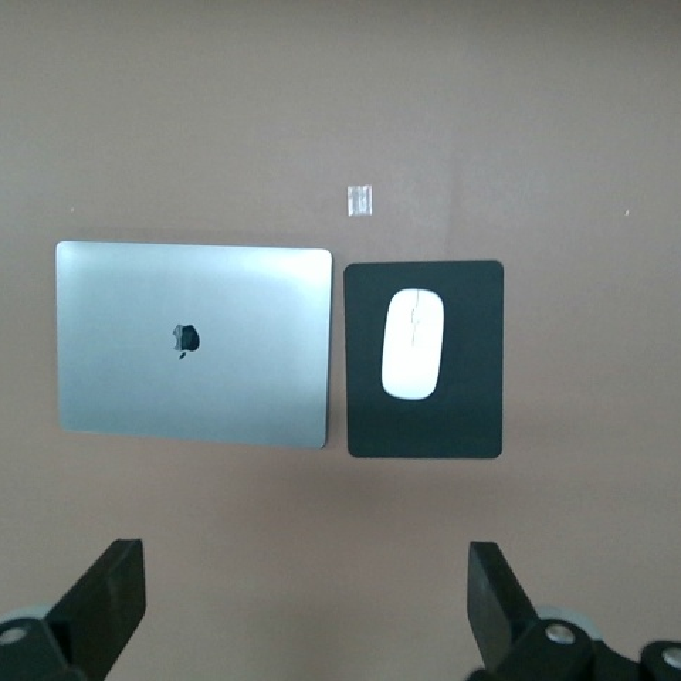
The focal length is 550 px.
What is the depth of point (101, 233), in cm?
60.0
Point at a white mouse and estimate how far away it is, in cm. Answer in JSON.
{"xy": [414, 322], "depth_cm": 57.0}
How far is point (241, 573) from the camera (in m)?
0.62
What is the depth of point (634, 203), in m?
0.54
